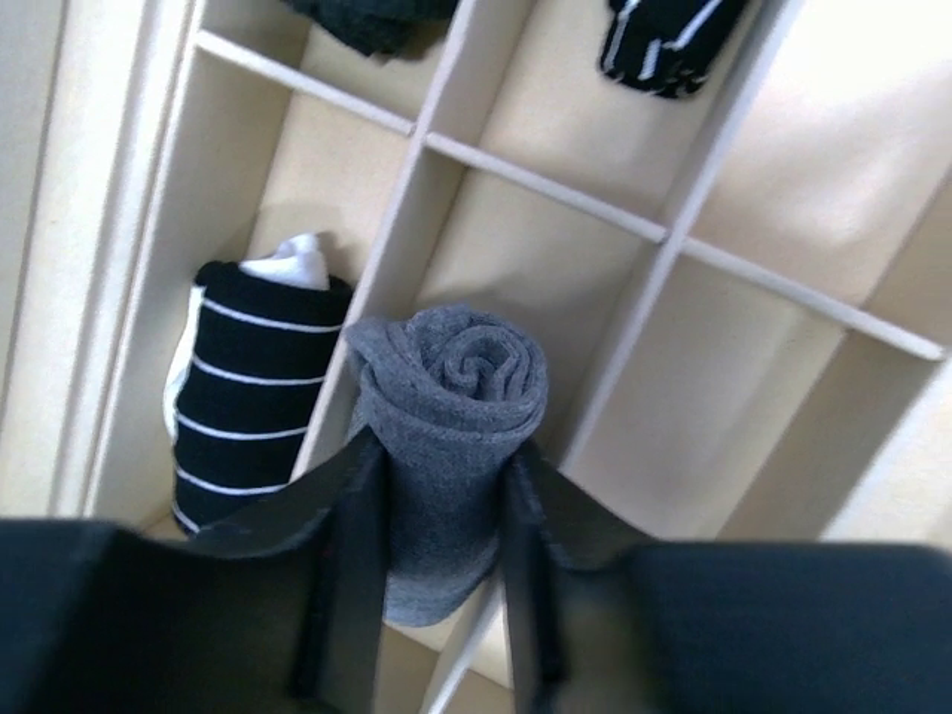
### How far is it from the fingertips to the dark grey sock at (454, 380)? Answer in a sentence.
From the end effector fingertips to the dark grey sock at (454, 380) it is 2.6 centimeters.

